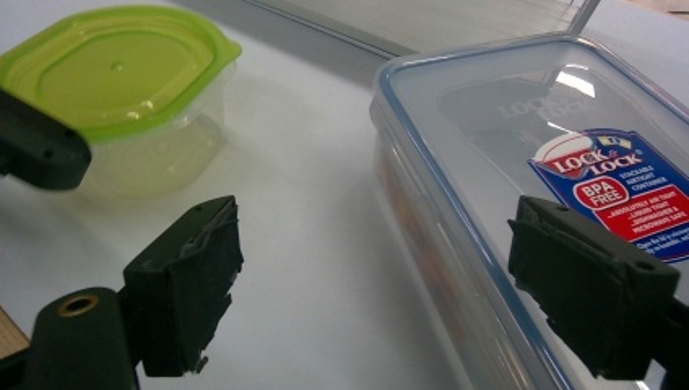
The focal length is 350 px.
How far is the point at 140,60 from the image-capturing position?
0.170 m

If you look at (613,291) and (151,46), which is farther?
(151,46)

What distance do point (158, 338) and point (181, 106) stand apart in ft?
0.372

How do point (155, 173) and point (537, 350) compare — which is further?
point (155, 173)

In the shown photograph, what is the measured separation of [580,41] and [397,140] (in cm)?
10.9

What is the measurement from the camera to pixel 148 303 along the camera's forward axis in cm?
6.5

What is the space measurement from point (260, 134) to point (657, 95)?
20.2 cm

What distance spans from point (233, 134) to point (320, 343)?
5.58 inches

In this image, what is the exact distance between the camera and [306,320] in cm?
16.2

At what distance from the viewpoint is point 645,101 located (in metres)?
0.145

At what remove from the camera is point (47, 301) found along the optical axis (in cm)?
16.4

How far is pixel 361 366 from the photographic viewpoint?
151 mm

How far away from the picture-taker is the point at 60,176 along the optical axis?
0.125m

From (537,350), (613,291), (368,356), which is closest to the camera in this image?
(613,291)

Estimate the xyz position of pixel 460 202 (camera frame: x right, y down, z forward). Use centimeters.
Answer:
(3.9, 0.3, 11.8)

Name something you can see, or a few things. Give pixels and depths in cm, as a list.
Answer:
- sticker (621, 190): 12.1 cm

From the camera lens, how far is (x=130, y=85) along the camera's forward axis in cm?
16.1

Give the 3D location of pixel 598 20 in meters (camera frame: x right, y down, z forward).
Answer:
(0.239, -0.164, 0.329)
